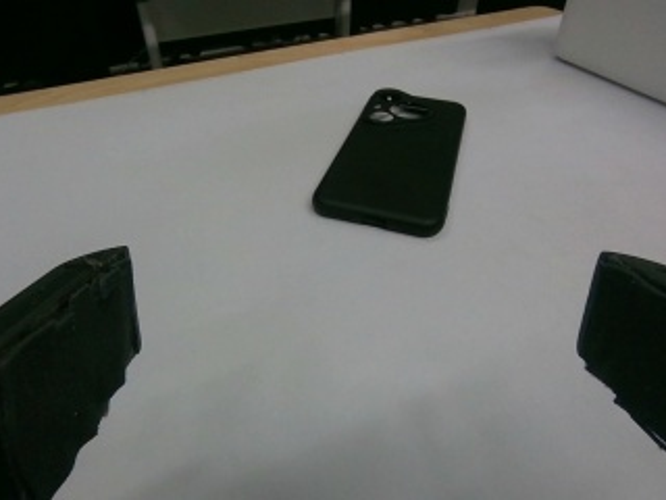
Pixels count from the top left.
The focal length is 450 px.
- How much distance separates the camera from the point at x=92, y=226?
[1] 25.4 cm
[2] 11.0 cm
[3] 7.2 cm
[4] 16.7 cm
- [1] 25.4 cm
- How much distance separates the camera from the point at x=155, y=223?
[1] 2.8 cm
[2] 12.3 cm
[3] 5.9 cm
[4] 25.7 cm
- [4] 25.7 cm
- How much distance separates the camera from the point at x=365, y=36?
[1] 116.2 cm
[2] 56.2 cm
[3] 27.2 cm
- [2] 56.2 cm
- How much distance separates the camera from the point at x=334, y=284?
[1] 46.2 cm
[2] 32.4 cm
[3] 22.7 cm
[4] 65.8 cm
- [3] 22.7 cm
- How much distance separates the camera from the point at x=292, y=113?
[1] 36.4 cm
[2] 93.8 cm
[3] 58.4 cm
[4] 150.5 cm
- [1] 36.4 cm
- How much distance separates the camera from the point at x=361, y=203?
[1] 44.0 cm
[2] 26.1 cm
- [2] 26.1 cm
